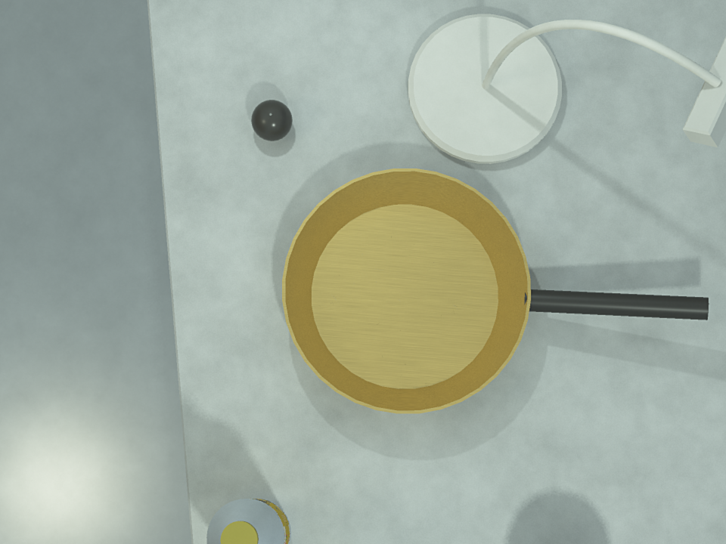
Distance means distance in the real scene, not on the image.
| d(pixel 508,282, pixel 356,375) | 0.18m |
| sensor-to-ball at 271,120 distance | 1.29m |
| farther item, pixel 356,375 vs pixel 155,258 | pixel 155,258 |
